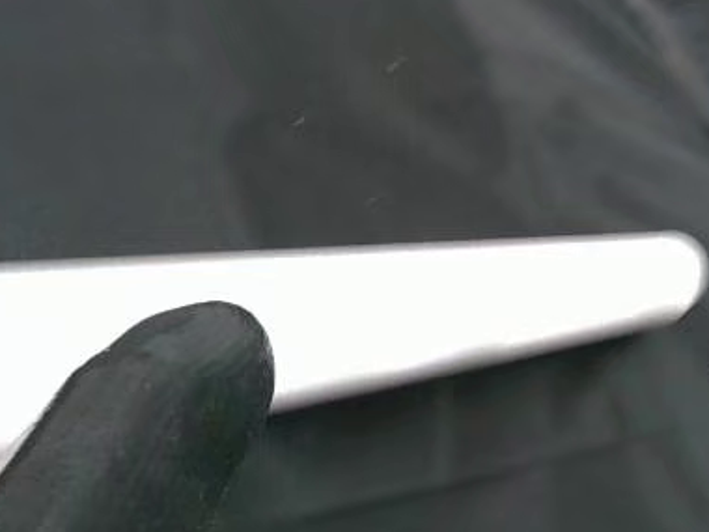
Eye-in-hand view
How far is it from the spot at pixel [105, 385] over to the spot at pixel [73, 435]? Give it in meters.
approx 0.007m
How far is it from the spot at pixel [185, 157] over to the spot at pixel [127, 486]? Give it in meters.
approx 0.160m
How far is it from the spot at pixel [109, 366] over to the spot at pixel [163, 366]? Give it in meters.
approx 0.005m
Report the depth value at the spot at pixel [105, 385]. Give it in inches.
2.9in.
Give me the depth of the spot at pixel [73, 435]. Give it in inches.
2.6in from the camera.
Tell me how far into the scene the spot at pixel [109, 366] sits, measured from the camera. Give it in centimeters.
Roughly 7.6cm.
